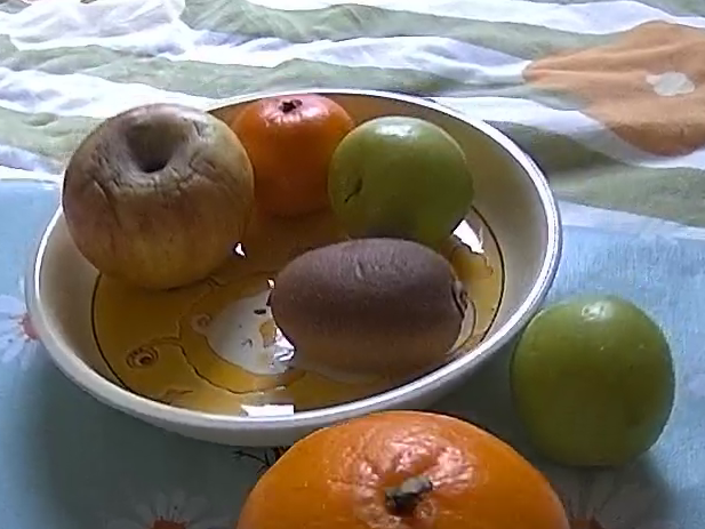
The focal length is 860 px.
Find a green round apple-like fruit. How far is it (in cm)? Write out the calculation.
Position in the image: (591, 366)
Endpoints: (593, 296), (593, 466)
Span in pixels = 466 - 296 = 170 px
Physical span ≈ 5.2 cm
Distance = focal length * physical span / span in pixels = 860 * 5.2 / 170 = 26.3 cm
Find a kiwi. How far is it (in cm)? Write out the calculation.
Position in the image: (357, 304)
Endpoints: (271, 300), (464, 311)
Span in pixels = sqrt((464 - 271)^2 + (311 - 300)^2) = 193 px
Physical span ≈ 6.6 cm
Distance = focal length * physical span / span in pixels = 860 * 6.6 / 193 = 29.4 cm
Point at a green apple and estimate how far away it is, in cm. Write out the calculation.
Position in the image: (400, 179)
Endpoints: (329, 170), (471, 189)
Span in pixels = sqrt((471 - 329)^2 + (189 - 170)^2) = 143 px
Physical span ≈ 5.5 cm
Distance = focal length * physical span / span in pixels = 860 * 5.5 / 143 = 33.1 cm
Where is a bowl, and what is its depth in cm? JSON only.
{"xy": [191, 360], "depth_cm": 30.5}
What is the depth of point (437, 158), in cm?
31.3
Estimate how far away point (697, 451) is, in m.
0.275
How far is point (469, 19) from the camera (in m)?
0.907
